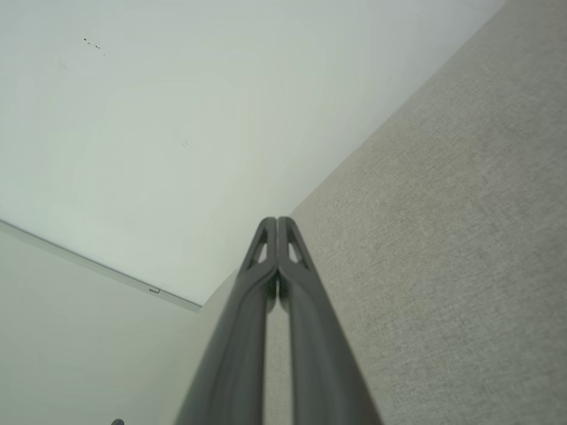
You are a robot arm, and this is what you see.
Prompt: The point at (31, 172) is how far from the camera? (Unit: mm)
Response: 767 mm

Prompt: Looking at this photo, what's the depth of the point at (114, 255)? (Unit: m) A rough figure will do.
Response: 0.97 m

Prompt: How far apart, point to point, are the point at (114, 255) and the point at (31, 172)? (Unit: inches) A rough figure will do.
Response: 14 in

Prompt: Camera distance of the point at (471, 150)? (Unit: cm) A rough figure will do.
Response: 25 cm

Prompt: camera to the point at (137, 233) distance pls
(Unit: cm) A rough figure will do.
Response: 89 cm

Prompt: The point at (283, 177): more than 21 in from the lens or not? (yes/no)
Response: yes

